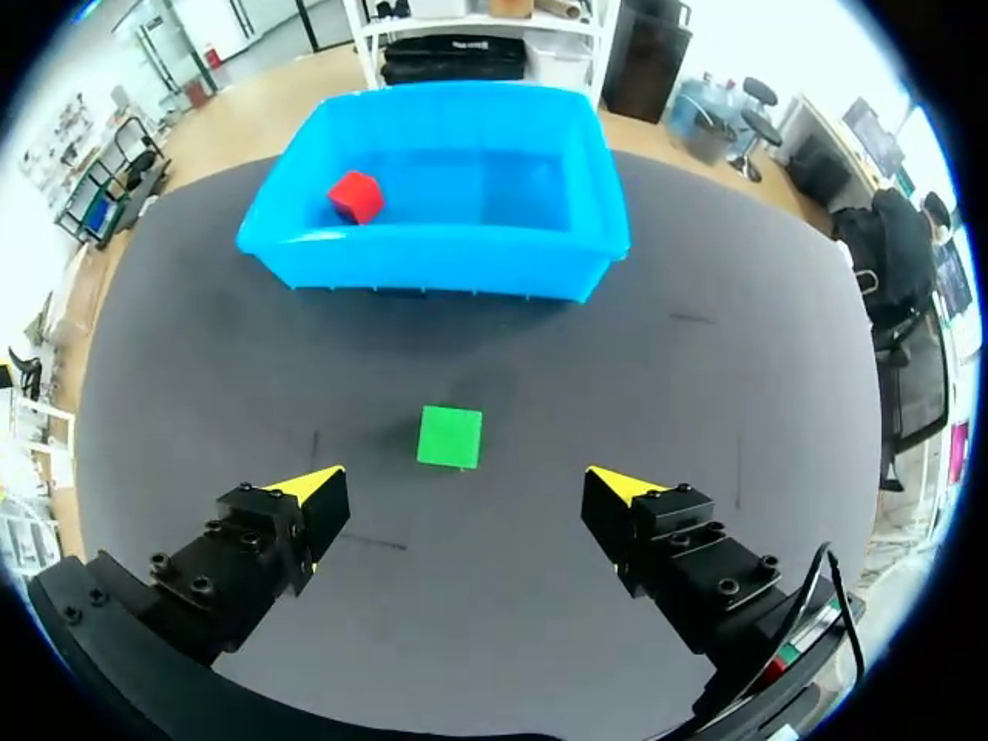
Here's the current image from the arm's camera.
What vertical direction in the picture is the green cube at column 451, row 436 from the red cube at column 357, row 196, up or down?
Down
To bring the green cube at column 451, row 436 over to the blue plastic box at column 448, row 255, does the robot need to move it down or up in the image?
Up
Is the green cube at column 451, row 436 wider than what fits between fingers that open to 5 cm?
No
